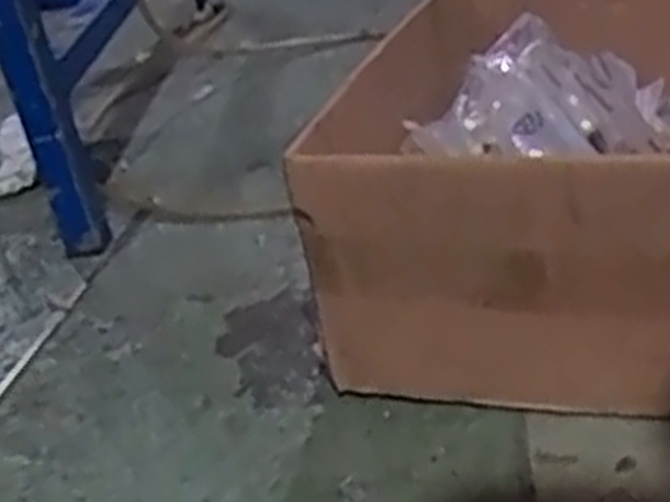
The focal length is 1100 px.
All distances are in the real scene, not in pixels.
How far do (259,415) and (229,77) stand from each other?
0.628 metres

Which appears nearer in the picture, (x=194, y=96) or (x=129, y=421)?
(x=129, y=421)

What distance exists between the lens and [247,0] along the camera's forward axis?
5.243 ft

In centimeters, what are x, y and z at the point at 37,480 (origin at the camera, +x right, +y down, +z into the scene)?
(-21.2, 16.3, 79.4)

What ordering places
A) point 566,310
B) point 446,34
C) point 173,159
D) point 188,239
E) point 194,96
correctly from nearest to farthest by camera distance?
point 566,310 < point 446,34 < point 188,239 < point 173,159 < point 194,96

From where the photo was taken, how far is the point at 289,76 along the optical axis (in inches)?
51.54

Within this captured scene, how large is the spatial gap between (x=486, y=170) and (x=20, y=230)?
60.0 cm

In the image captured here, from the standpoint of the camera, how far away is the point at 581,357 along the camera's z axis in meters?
0.711

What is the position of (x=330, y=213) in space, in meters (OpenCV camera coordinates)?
(-0.003, -0.025, 0.724)

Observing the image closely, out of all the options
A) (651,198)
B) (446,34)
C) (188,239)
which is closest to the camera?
(651,198)

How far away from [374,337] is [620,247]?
19.3 centimetres

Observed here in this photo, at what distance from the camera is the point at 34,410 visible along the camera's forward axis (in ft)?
2.829

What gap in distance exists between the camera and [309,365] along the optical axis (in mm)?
851

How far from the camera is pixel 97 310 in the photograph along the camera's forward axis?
974 millimetres

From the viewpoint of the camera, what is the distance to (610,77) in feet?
2.467

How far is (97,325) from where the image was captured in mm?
955

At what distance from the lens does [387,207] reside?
70.9 centimetres

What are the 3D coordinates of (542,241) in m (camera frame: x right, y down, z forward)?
(0.130, -0.006, 0.683)

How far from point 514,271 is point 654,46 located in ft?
1.045

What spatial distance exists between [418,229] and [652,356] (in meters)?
0.169

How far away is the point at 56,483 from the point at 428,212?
0.329m

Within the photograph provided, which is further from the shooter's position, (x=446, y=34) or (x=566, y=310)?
(x=446, y=34)

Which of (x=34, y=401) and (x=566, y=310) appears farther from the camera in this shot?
(x=34, y=401)
